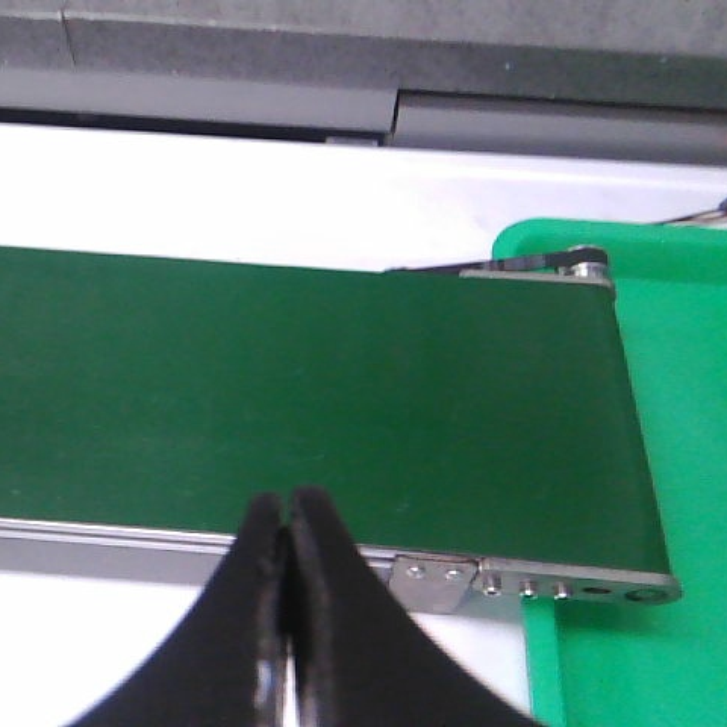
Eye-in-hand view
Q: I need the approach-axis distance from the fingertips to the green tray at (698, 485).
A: around 247 millimetres
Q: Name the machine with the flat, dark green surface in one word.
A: Conveyor
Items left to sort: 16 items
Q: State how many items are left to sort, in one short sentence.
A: There are 16 items left to sort.
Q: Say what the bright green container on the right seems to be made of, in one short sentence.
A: It seems to be made of plastic.
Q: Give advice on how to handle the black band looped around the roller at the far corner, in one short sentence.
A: Keep fingers and grippers clear of it whenever the machine might be running.
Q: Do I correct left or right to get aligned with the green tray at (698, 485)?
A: right
